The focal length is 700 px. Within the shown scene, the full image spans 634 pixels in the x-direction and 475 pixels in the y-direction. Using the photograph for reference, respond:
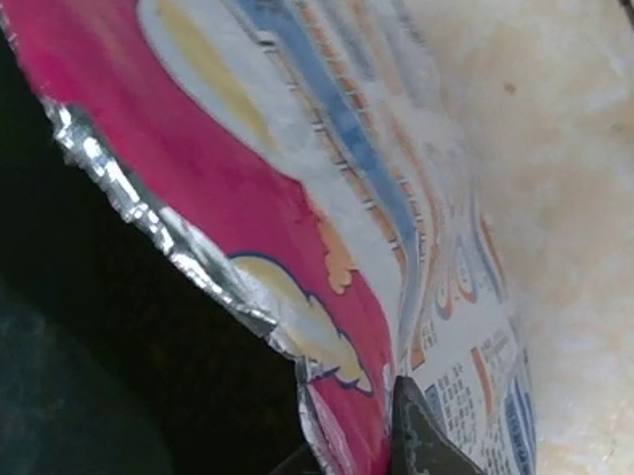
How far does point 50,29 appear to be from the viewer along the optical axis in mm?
93

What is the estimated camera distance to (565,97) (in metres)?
0.39

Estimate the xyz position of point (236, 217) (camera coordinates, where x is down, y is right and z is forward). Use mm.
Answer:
(-3, -11, 99)

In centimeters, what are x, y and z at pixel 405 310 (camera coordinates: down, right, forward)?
(1.5, 1.8, 13.6)

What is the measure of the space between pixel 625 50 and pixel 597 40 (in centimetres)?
1.6

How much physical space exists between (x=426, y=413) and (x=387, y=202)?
0.05 metres

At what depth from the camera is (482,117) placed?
398mm

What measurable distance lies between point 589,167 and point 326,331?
328 mm

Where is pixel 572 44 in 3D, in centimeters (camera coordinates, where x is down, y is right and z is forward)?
(-11.1, 14.7, 39.0)

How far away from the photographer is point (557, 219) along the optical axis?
15.25 inches

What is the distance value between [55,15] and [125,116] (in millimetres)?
16

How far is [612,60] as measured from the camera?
38.5cm

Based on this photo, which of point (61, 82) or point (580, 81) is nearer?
point (61, 82)

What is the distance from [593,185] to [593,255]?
0.04 m

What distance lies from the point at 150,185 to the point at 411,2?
1.156 ft

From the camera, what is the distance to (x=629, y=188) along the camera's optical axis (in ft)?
1.25

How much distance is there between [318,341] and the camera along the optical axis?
98 millimetres

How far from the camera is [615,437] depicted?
375mm

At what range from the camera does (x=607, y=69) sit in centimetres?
38.5
